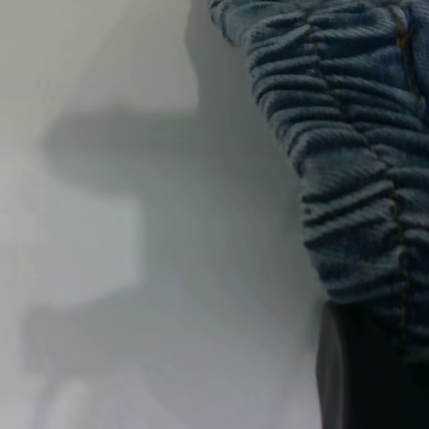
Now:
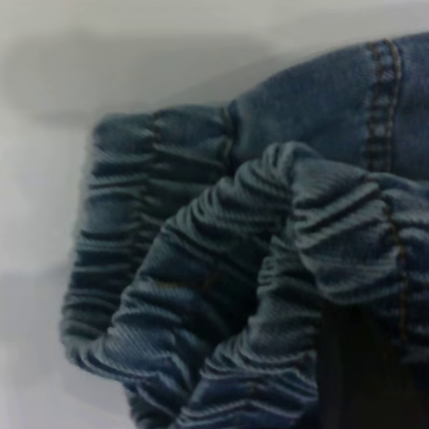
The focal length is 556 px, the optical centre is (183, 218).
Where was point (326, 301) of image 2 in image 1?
moved
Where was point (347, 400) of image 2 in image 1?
on the gripper
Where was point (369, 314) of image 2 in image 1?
on the gripper
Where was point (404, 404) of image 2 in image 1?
on the gripper
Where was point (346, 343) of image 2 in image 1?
on the gripper
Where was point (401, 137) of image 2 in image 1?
out of view
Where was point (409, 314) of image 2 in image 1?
on the gripper
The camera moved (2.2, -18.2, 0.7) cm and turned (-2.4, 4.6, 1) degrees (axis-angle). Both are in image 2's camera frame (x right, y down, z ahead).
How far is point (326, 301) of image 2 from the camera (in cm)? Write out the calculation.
Match in image 1: it moved, so can't triangulate
Estimated depth ≈ 12.9 cm
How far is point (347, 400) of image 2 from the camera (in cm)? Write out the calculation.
Match in image 1: it moves with the camera, so can't triangulate
Estimated depth ≈ 8.9 cm
